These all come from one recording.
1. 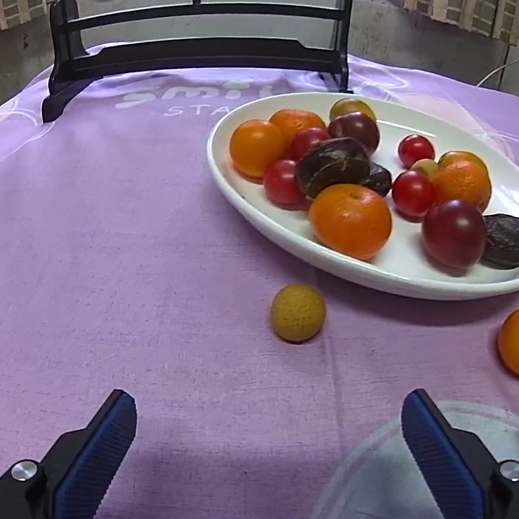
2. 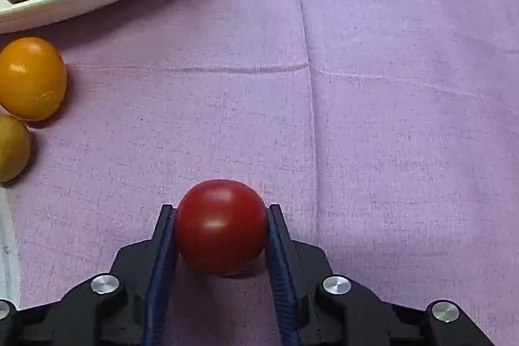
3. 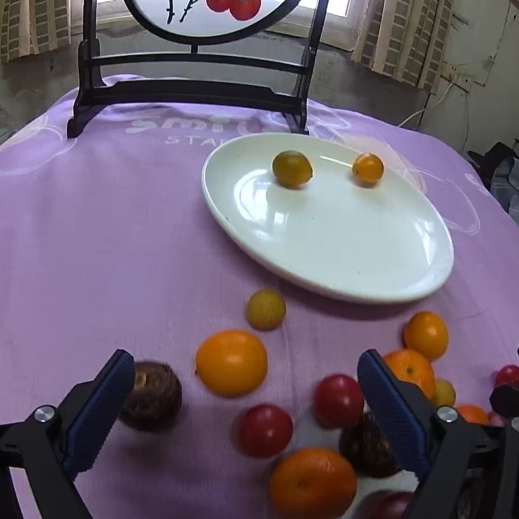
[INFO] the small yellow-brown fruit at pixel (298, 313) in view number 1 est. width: 2.5 cm
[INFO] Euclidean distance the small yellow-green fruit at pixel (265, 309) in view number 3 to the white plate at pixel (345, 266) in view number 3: 9.2 cm
